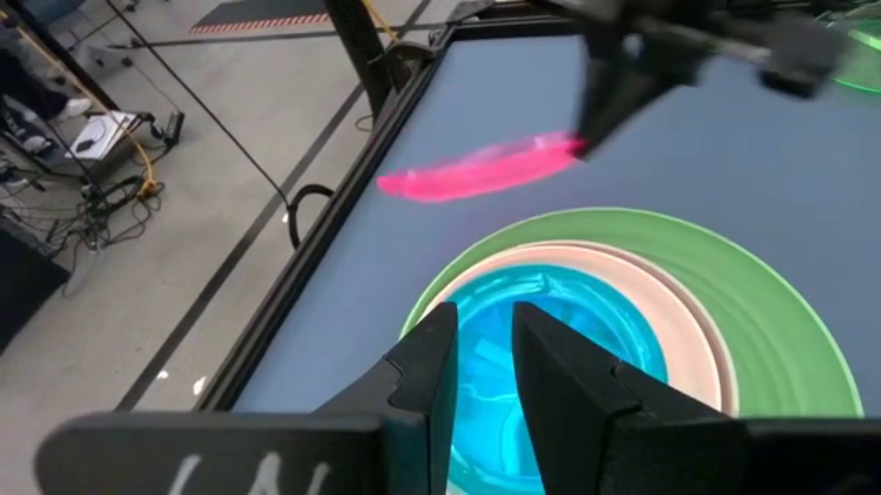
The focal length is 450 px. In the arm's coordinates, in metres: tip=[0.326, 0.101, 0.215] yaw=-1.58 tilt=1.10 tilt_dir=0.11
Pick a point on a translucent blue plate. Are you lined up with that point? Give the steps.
Translucent blue plate: at (493, 468)
Where the gripper would land if lowered straight down: below the image
Gap right in the image ≈ -0.024 m
Gap up in the image ≈ 0.020 m
Image right, in the arm's axes = (cos(yaw), sin(yaw)) = (cos(-1.58), sin(-1.58)) = (-0.009, -1.000)
Image up, in the arm's axes = (-sin(yaw), cos(yaw)) = (1.000, -0.009)
Move = gap right × image right + gap up × image up = -0.024 × (-0.009, -1.000) + 0.020 × (1.000, -0.009) = (0.020, 0.024) m
Target = tip + move = (0.326, 0.101) + (0.020, 0.024) = (0.346, 0.125) m
Distance to move = √(0.020² + 0.024²) = 0.031 m
Lined up (within 0.02 m)? 0.031 ≥ 0.02, so no
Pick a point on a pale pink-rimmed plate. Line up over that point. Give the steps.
Pale pink-rimmed plate: at (693, 370)
Where the gripper would land if lowered straight down: below the image
Gap right in the image ≈ 0.095 m
Gap up in the image ≈ 0.060 m
Image right, in the arm's axes = (cos(yaw), sin(yaw)) = (cos(-1.58), sin(-1.58)) = (-0.009, -1.000)
Image up, in the arm's axes = (-sin(yaw), cos(yaw)) = (1.000, -0.009)
Move = gap right × image right + gap up × image up = 0.095 × (-0.009, -1.000) + 0.060 × (1.000, -0.009) = (0.059, -0.096) m
Target = tip + move = (0.326, 0.101) + (0.059, -0.096) = (0.385, 0.005) m
Distance to move = √(0.059² + (-0.096)²) = 0.113 m
Lined up to begin with (within 0.02 m)? 0.113 ≥ 0.02, so no
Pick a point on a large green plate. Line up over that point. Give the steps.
Large green plate: at (790, 365)
Where the gripper would land if lowered straight down: below the image
Gap right in the image ≈ 0.147 m
Gap up in the image ≈ 0.059 m
Image right, in the arm's axes = (cos(yaw), sin(yaw)) = (cos(-1.58), sin(-1.58)) = (-0.009, -1.000)
Image up, in the arm's axes = (-sin(yaw), cos(yaw)) = (1.000, -0.009)
Move = gap right × image right + gap up × image up = 0.147 × (-0.009, -1.000) + 0.059 × (1.000, -0.009) = (0.058, -0.148) m
Target = tip + move = (0.326, 0.101) + (0.058, -0.148) = (0.384, -0.047) m
Distance to move = √(0.058² + (-0.148)²) = 0.159 m
Lined up to begin with (within 0.02 m)? 0.159 ≥ 0.02, so no
